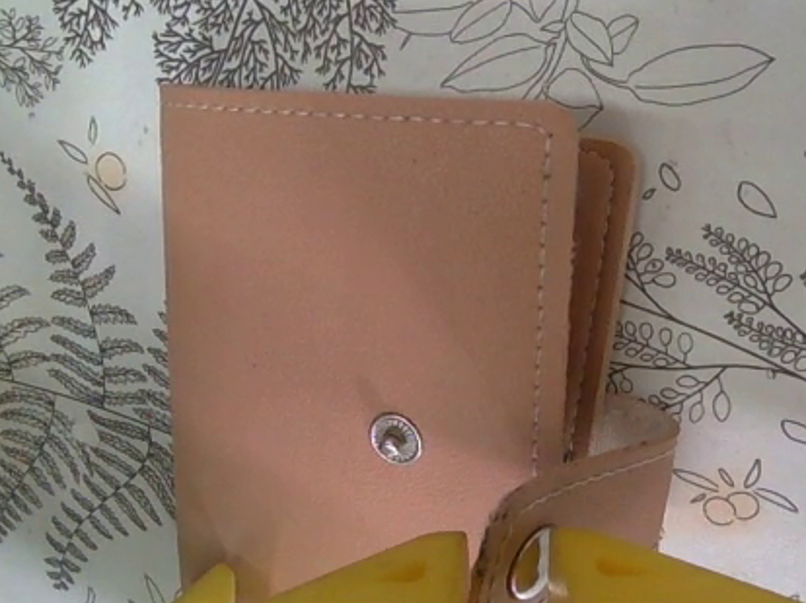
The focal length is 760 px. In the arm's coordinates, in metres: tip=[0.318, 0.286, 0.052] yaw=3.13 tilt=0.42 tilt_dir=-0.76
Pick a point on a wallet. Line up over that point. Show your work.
Wallet: pixel (398, 267)
Going straight down, the gripper lands at: (509, 567)
Gap right in the picture ≈ -0.023 m
Gap up in the picture ≈ 0.034 m
Picture right, in the arm's axes = (cos(yaw), sin(yaw)) = (cos(3.13), sin(3.13)) = (-1.000, 0.012)
Picture up, in the arm's axes = (-sin(yaw), cos(yaw)) = (-0.012, -1.000)
Move = gap right × picture right + gap up × picture up = -0.023 × (-1.000, 0.012) + 0.034 × (-0.012, -1.000) = (0.023, -0.034) m
Target = tip + move = (0.318, 0.286) + (0.023, -0.034) = (0.341, 0.252) m
Distance to move = √(0.023² + (-0.034)²) = 0.041 m
Already lined up (within 0.02 m)? 0.041 ≥ 0.02, so no
